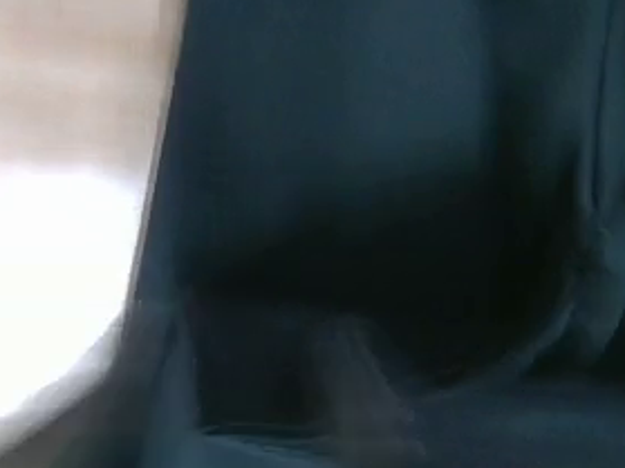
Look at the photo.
the spot at column 142, row 392 distance from lens = 10.4 centimetres.
the spot at column 294, row 175 distance from lens = 17.0 centimetres.
the spot at column 581, row 359 distance from lens = 19.8 centimetres.
